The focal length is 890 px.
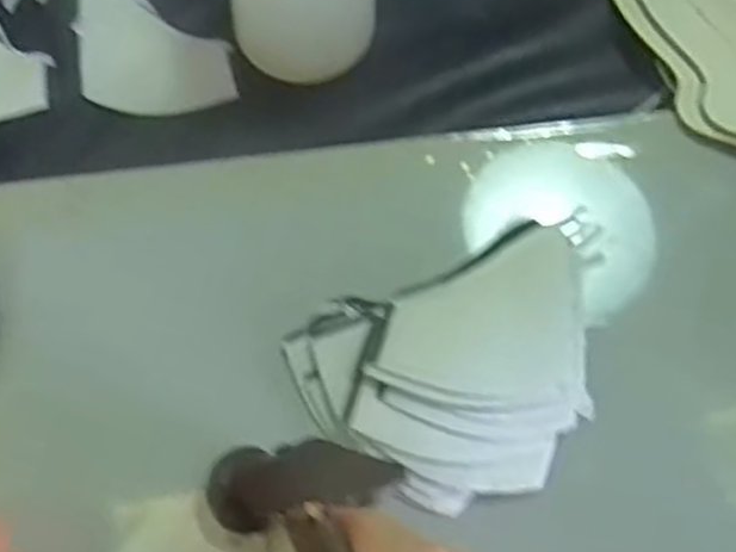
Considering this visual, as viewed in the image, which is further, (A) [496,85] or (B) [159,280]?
(A) [496,85]

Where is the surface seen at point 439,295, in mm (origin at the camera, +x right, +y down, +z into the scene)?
(28, 7, 351)

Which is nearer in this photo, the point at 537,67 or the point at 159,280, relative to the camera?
the point at 159,280

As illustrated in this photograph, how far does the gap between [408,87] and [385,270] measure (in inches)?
3.64

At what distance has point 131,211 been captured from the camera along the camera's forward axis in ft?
1.228

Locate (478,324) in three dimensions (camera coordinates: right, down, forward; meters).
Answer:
(0.042, 0.018, 0.344)

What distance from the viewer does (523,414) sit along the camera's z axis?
33.2 centimetres

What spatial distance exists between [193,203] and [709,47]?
238 mm

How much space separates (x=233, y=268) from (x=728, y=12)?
0.251m

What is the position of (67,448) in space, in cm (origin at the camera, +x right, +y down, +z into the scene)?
(-12.2, 7.0, 35.7)

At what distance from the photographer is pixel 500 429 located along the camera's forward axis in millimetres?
330

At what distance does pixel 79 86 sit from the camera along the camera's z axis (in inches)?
15.57

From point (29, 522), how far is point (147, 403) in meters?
0.064

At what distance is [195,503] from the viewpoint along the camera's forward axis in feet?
1.094

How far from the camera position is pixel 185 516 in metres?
0.330

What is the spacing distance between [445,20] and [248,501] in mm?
244

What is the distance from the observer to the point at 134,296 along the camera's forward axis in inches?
14.69

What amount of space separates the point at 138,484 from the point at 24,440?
1.94 inches

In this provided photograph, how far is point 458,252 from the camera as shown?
37.7cm

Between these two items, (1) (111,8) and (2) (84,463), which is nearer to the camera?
(2) (84,463)

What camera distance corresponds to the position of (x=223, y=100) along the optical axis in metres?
0.405
